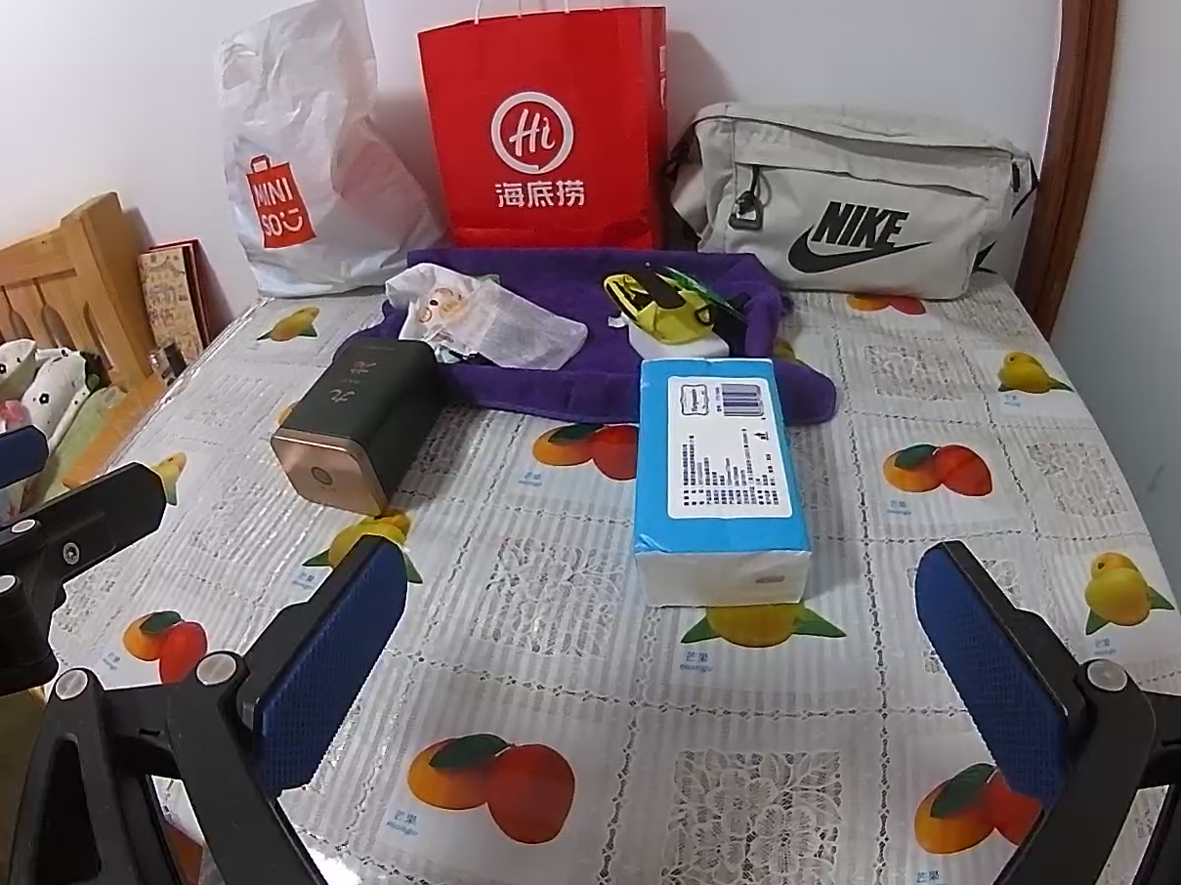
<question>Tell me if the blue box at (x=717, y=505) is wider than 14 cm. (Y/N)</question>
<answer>N</answer>
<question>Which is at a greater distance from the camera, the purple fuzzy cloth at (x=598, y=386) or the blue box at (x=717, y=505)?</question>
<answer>The purple fuzzy cloth</answer>
